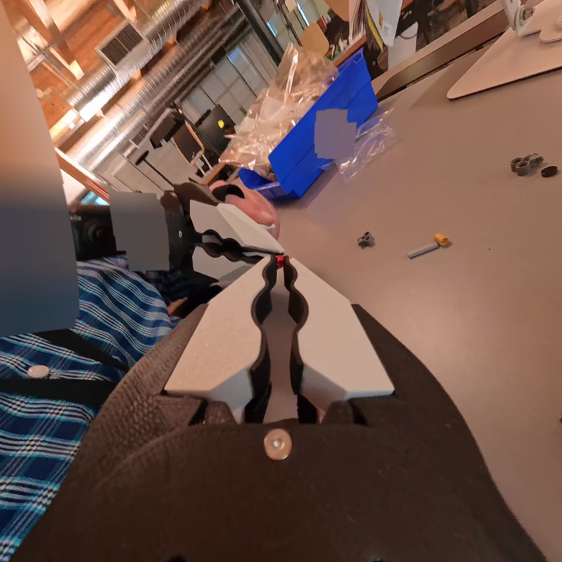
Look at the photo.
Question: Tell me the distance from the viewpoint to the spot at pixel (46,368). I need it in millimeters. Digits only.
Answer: 174

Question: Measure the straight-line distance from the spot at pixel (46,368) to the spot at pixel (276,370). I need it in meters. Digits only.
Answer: 0.181

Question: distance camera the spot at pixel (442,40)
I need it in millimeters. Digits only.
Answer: 486

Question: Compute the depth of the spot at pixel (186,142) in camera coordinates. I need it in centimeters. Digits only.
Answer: 207.6

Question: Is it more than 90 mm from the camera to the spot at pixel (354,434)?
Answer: no

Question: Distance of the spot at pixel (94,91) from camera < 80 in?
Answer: no

